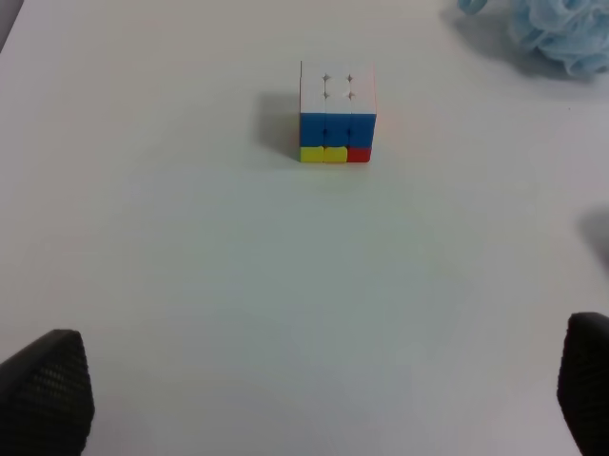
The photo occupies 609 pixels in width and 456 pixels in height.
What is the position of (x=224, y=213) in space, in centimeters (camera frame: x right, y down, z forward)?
(-6.2, -1.2, 43.2)

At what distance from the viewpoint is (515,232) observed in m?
0.428

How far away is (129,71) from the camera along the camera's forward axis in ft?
1.674

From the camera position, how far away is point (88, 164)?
45.4 cm

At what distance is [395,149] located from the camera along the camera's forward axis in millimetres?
469

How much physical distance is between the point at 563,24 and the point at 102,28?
40.2 cm

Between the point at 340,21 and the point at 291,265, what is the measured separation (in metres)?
0.268

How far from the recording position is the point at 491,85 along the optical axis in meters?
0.509

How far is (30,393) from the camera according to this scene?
0.314ft

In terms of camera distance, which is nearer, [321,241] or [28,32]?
[321,241]

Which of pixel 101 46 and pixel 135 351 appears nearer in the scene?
pixel 135 351

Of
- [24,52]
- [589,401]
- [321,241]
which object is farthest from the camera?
[24,52]

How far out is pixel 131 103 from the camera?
490 millimetres

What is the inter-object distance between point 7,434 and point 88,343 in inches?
11.93

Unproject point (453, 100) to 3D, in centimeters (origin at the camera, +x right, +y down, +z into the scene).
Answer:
(12.5, -11.1, 49.9)

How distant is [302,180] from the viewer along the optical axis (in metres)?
0.450

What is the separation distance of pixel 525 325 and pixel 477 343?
0.036m

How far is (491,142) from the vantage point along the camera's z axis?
47.4 centimetres

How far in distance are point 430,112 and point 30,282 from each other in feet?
1.097

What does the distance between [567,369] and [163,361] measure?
294 mm

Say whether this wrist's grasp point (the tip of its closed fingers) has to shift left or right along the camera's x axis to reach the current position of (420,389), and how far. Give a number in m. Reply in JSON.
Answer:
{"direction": "right", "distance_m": 0.066}

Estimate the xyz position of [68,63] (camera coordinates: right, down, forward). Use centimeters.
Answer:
(-21.0, -14.6, 51.4)

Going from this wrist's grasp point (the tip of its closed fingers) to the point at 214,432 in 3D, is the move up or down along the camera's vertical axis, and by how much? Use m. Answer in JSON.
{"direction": "down", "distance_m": 0.093}

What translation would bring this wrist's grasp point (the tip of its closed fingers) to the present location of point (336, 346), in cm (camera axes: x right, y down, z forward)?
(1.5, 4.8, 25.7)

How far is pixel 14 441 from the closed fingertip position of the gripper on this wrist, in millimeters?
57

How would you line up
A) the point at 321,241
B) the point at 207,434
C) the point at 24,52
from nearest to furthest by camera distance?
the point at 207,434 → the point at 321,241 → the point at 24,52

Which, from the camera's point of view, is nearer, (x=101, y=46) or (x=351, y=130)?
(x=351, y=130)
